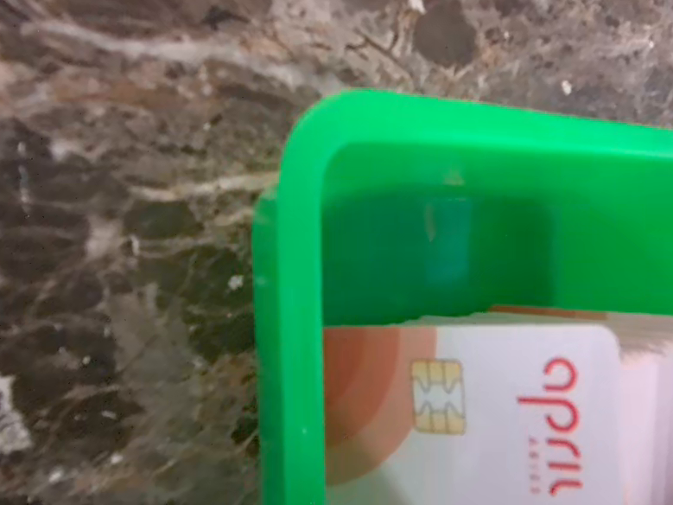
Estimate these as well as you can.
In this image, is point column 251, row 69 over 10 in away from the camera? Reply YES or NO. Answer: NO
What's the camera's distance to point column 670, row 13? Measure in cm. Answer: Roughly 15.6 cm
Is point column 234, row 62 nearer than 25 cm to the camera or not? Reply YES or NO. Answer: YES
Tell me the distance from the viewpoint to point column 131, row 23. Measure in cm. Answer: Roughly 9.8 cm
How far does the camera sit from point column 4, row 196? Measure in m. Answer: Roughly 0.092 m
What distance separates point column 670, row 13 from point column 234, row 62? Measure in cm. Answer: Roughly 12.5 cm
